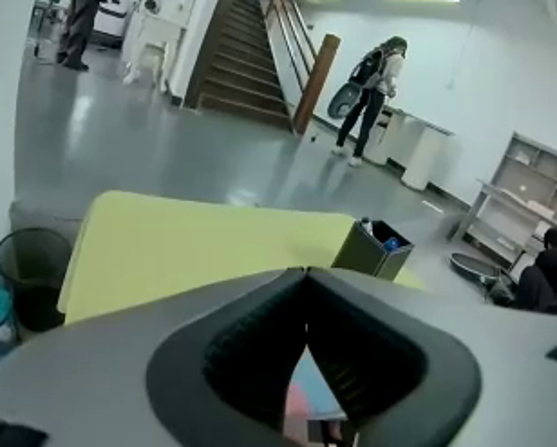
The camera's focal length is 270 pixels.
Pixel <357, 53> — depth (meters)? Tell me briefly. It's 3.52 m away.
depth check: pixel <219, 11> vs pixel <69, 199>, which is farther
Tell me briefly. Pixel <219, 11> is farther.
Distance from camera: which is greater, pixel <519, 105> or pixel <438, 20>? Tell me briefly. Pixel <438, 20> lies farther out.
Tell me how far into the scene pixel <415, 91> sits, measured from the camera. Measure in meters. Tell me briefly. Pixel <415, 91> sits about 2.95 m away.
